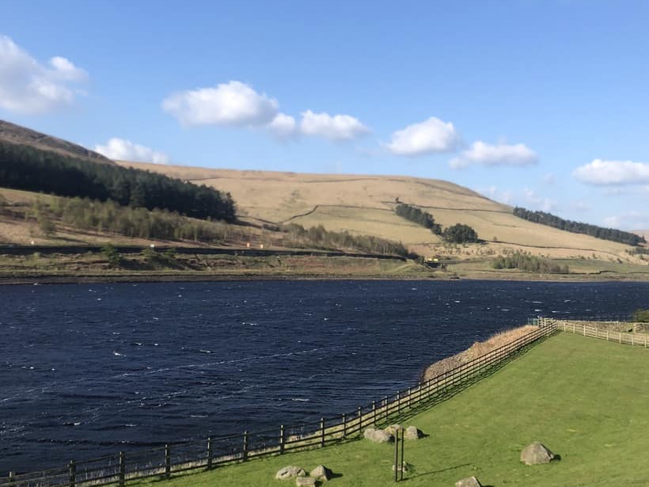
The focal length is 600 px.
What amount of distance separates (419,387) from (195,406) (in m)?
18.0

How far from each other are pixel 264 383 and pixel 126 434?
17064 mm

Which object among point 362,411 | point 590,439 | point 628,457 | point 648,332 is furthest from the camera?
point 648,332

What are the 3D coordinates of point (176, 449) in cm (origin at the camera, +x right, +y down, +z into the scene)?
(-907, 1268, 3691)

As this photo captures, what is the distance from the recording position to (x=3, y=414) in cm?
4405

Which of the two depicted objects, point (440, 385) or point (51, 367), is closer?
point (440, 385)

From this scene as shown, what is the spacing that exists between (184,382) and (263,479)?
30821 mm

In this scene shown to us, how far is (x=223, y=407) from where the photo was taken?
47145 mm

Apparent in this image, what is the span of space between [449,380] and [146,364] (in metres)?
33.3

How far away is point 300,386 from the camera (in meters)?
54.5

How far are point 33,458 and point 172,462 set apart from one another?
8222 millimetres

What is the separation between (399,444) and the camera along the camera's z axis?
3130cm

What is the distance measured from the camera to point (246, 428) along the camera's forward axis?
138 feet

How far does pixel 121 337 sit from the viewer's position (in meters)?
78.1

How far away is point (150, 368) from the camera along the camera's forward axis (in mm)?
60804

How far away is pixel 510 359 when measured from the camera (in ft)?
172

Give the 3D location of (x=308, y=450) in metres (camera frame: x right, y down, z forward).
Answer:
(-0.82, 10.80, 30.94)

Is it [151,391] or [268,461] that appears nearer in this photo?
[268,461]

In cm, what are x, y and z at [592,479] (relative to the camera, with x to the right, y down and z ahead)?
(1063, 939, 2317)

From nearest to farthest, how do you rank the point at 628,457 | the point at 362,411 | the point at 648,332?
the point at 628,457 < the point at 362,411 < the point at 648,332

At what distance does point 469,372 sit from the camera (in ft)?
154

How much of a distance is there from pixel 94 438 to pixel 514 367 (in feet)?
106

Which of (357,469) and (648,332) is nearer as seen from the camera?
(357,469)
